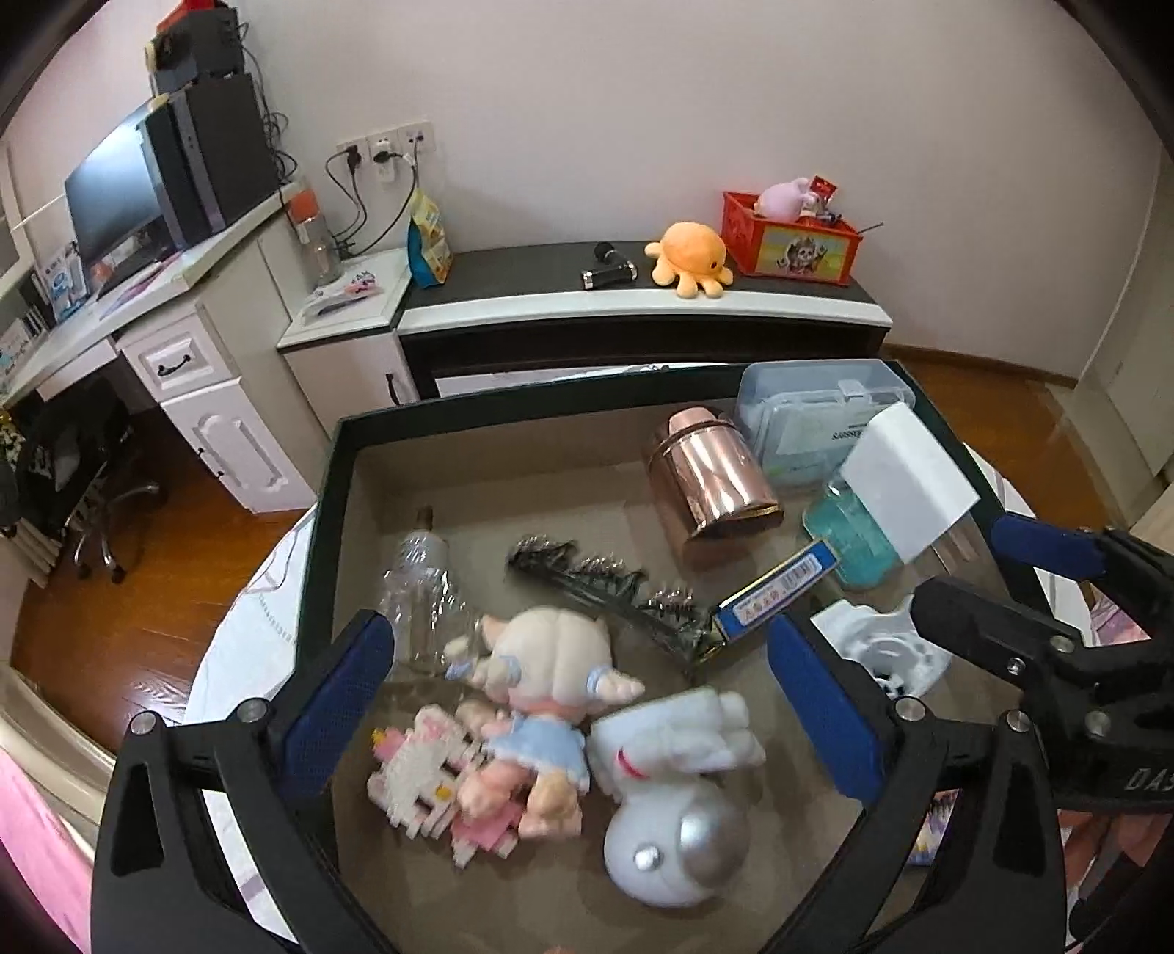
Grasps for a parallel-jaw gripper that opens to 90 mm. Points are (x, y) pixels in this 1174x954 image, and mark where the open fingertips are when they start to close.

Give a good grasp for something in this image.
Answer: [[511, 778], [616, 820]]

